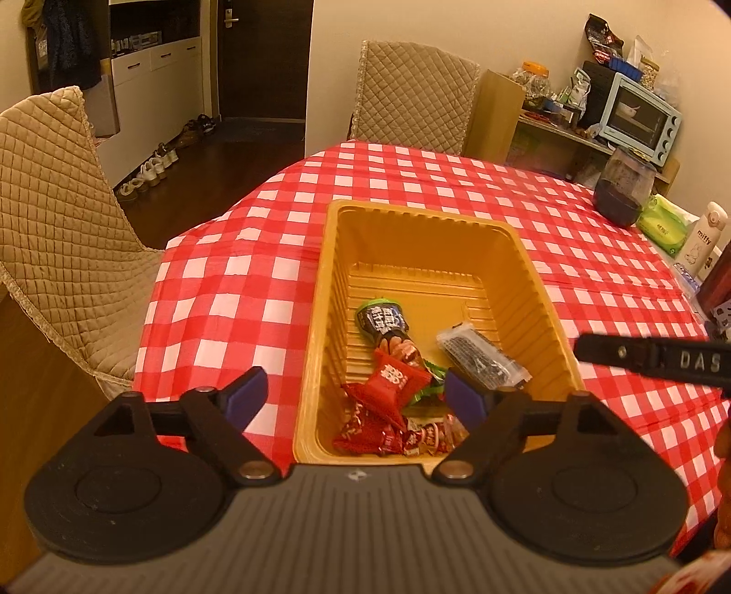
Tell me which of the spot at pixel [208, 106] and the spot at pixel [340, 279] sits nearer to the lens. Format: JSON -> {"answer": "spot at pixel [340, 279]"}
Guess how far the spot at pixel [561, 33] is from the lens. (Unit: mm) Format: JSON -> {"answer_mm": 954}
What's the distance from my viewpoint to the spot at pixel [275, 171]? (Unit: mm) Format: JSON -> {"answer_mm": 2103}
